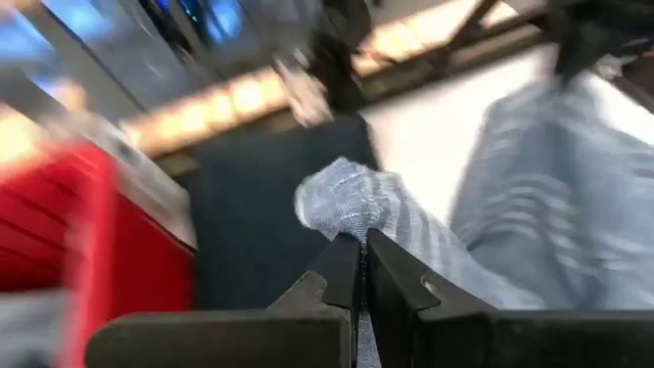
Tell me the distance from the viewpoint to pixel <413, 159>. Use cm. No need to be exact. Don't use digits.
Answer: forty-eight centimetres
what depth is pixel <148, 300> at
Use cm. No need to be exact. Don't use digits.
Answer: twenty-eight centimetres
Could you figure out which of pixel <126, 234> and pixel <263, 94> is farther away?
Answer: pixel <263, 94>
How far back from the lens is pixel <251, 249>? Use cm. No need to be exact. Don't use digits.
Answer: thirty-eight centimetres
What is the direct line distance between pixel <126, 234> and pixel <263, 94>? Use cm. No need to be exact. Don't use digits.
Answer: forty-one centimetres
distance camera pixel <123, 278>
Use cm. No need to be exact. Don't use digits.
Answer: twenty-five centimetres
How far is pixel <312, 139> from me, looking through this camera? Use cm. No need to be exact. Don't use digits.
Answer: forty-five centimetres
